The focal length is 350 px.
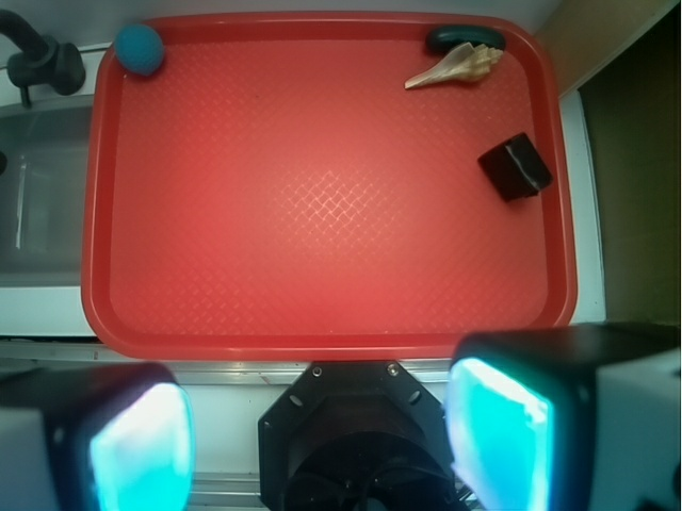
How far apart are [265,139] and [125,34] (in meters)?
0.150

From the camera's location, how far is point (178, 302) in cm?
28.9

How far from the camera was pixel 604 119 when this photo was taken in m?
0.293

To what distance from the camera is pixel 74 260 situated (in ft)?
0.958

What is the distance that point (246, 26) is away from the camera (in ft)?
0.987

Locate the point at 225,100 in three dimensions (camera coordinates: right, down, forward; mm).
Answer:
(-87, -141, 305)

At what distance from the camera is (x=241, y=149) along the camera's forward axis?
0.989ft

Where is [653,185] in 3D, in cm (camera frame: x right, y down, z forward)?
(25.5, -5.8, 24.7)

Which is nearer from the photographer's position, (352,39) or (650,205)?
(650,205)

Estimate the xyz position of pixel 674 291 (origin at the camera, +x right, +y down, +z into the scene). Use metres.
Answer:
(0.260, 0.023, 0.234)

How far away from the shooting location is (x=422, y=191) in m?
0.303

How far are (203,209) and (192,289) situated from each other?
68 millimetres

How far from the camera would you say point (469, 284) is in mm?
296

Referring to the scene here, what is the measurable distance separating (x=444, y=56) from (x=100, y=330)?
1.200ft

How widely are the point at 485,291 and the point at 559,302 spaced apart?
63 mm

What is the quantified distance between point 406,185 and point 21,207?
1.128 ft

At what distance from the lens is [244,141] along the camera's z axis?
0.302m

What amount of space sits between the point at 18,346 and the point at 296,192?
0.279 meters

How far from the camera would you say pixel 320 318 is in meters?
0.290
